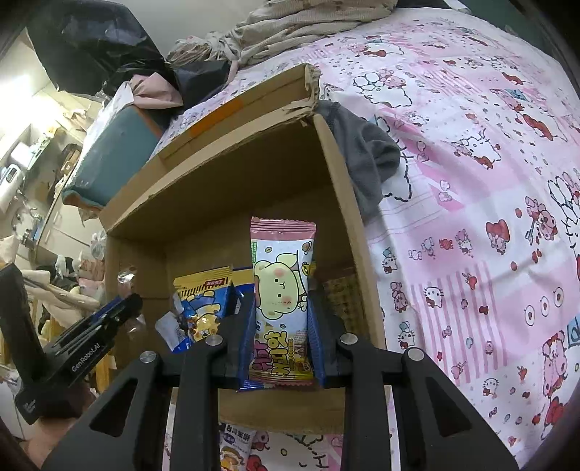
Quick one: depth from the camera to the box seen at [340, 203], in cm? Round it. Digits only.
10
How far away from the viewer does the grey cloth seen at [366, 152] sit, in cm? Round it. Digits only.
20
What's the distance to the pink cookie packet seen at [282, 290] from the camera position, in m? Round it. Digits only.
0.11
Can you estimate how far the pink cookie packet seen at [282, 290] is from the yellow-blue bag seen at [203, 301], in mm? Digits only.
120
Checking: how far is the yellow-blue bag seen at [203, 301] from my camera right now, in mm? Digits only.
199
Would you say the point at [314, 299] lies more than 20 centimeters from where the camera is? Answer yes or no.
No
